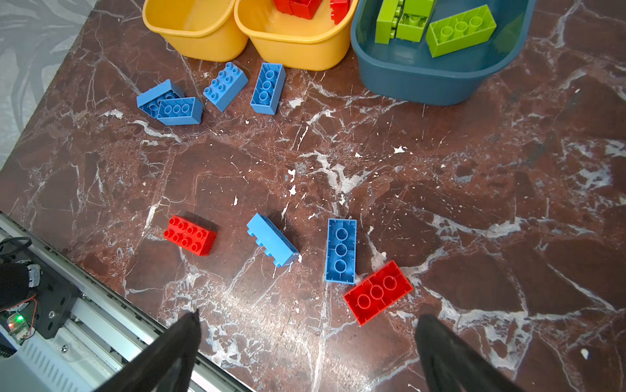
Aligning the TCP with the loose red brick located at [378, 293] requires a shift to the right.
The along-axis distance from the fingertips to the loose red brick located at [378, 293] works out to 10.1 cm.
